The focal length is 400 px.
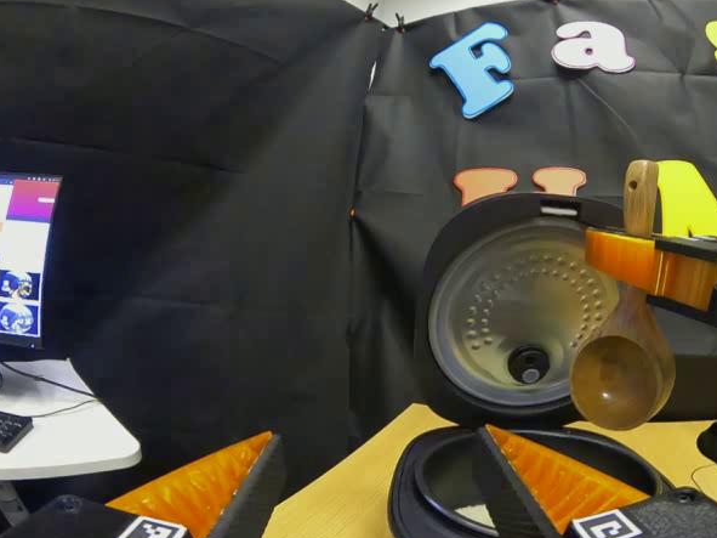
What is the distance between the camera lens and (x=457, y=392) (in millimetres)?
325

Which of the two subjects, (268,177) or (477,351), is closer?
(477,351)

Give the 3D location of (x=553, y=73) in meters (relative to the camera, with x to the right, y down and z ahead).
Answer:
(0.498, -0.583, 0.790)

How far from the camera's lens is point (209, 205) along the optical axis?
2.625 feet

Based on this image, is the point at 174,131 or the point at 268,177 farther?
the point at 268,177

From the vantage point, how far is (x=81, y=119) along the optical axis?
1.842 feet

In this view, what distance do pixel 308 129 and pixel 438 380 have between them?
835 mm

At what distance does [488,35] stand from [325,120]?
57.7cm

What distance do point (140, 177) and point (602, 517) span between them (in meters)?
0.851

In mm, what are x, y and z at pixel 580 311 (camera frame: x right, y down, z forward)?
(195, 42, 298)

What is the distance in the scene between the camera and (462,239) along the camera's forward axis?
0.288 metres

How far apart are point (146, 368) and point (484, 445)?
0.784 metres

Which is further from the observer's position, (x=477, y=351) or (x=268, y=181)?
(x=268, y=181)

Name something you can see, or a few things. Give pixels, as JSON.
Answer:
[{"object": "wooden spoon", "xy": [621, 380]}, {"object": "white side desk", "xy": [33, 441]}]

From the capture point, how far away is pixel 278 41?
84.8 centimetres

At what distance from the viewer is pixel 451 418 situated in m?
0.333

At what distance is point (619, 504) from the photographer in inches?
2.68

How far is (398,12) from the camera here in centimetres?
114.0
